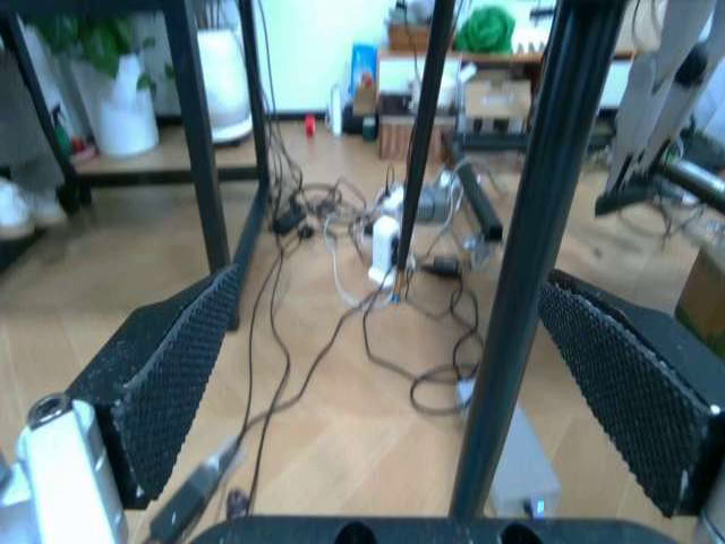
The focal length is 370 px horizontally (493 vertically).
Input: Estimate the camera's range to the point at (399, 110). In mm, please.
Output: roughly 2058 mm
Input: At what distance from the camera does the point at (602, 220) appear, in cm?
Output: roughly 162.0 cm
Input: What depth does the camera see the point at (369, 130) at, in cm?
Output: roughly 226.1 cm
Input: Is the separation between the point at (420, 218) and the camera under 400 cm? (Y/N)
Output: Y
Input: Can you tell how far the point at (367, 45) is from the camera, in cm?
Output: roughly 222.2 cm
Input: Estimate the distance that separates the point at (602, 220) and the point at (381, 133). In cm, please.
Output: roughly 112.3 cm
